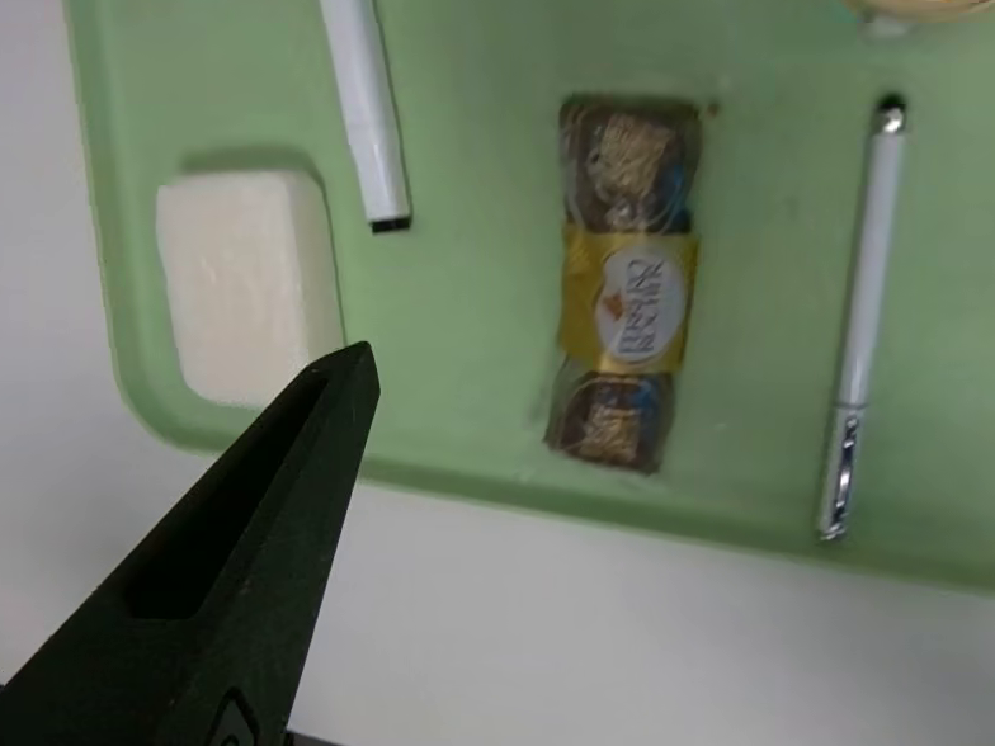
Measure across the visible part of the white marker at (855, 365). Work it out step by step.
Real size ≈ 14.1 cm
Endpoints: (831, 539), (894, 97)
Size in the image = √((894 - 831)² + (539 - 97)²) = 446 px
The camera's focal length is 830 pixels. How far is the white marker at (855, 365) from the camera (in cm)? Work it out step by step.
Distance from the camera = focal length × real size / size in the image = 830 × 14.1 / 446 = 26.2 cm
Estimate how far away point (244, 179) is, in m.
0.286
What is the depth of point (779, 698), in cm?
30.5
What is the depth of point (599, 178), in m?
0.244
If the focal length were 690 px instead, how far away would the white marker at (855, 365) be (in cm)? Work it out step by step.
Distance from the camera = focal length × real size / size in the image = 690 × 14.1 / 446 = 21.8 cm
